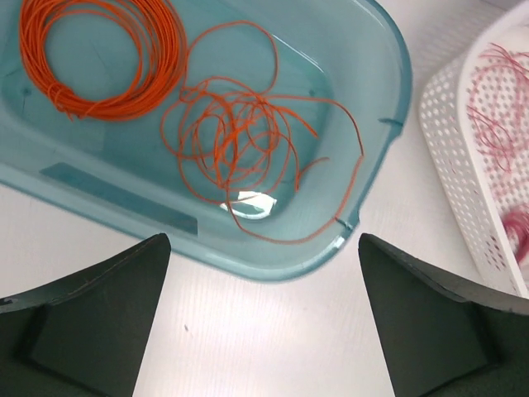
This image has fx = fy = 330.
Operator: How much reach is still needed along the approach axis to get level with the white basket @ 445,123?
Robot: 18.8 centimeters
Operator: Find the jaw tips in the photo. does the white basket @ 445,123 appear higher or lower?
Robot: higher
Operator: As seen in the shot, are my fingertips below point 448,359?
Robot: no
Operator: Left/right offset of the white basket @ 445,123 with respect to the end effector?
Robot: right by 18.2 centimeters
